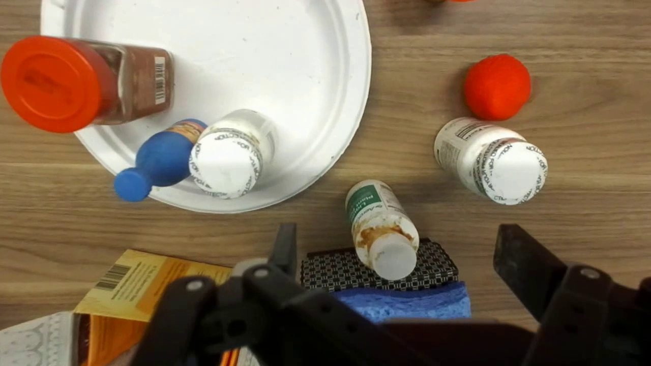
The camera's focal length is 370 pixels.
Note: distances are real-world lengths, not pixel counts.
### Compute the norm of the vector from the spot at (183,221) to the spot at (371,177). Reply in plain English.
distance from the spot at (183,221) to the spot at (371,177) is roughly 15.9 centimeters

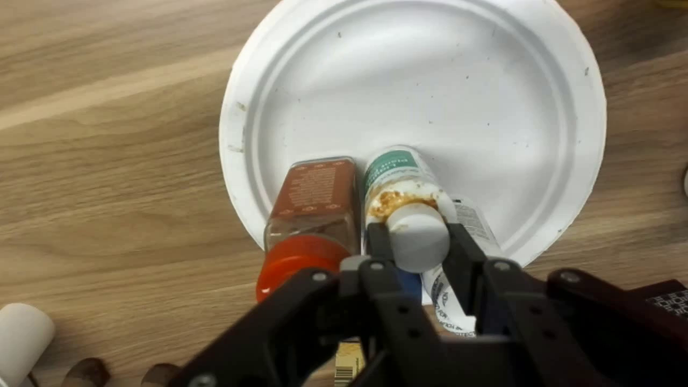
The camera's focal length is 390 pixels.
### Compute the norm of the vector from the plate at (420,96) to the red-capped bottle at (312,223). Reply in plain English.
distance from the plate at (420,96) to the red-capped bottle at (312,223) is roughly 10.5 centimeters

